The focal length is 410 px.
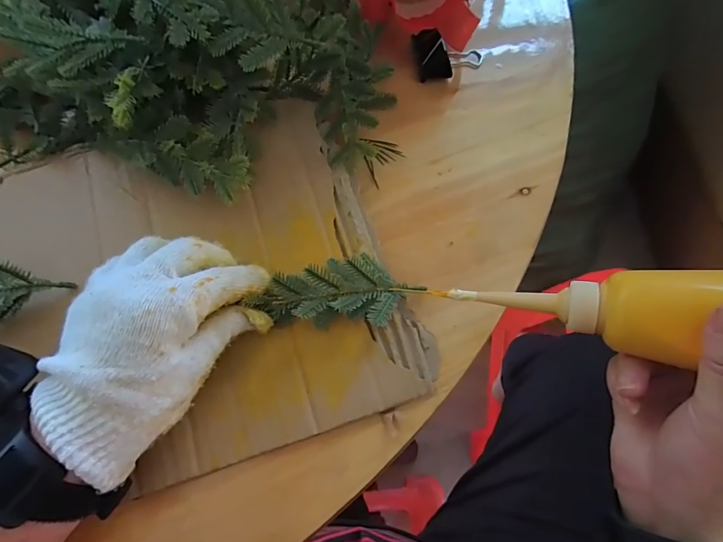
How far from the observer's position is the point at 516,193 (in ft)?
1.077

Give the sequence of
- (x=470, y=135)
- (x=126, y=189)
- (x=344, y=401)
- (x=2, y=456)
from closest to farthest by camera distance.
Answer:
(x=2, y=456) → (x=344, y=401) → (x=126, y=189) → (x=470, y=135)

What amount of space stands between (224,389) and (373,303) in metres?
0.113

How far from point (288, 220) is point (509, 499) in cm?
32.8

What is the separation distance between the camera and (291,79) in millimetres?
330

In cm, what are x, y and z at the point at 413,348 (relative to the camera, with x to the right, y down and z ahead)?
(3.6, 5.3, 27.9)

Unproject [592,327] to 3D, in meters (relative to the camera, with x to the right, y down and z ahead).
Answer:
(0.129, 0.031, 0.228)

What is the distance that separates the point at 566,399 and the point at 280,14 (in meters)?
0.400

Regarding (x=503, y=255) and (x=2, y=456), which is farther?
(x=503, y=255)

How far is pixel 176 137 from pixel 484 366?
793 mm

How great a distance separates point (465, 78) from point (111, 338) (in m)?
0.344

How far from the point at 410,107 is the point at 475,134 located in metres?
0.060

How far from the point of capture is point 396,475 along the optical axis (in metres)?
0.901

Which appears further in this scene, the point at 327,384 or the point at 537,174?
the point at 537,174

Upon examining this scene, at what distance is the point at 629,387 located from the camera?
21.4 centimetres

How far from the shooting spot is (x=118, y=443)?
20.2 cm

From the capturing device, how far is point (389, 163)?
333mm

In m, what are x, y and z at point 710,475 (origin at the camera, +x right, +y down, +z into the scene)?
(0.165, 0.097, 0.192)

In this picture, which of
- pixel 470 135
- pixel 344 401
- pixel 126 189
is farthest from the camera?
pixel 470 135

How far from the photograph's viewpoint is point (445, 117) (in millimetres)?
354

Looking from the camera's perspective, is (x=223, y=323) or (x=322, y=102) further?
(x=322, y=102)

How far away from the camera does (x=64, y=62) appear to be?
0.833 ft

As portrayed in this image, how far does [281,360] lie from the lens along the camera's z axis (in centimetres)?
27.2
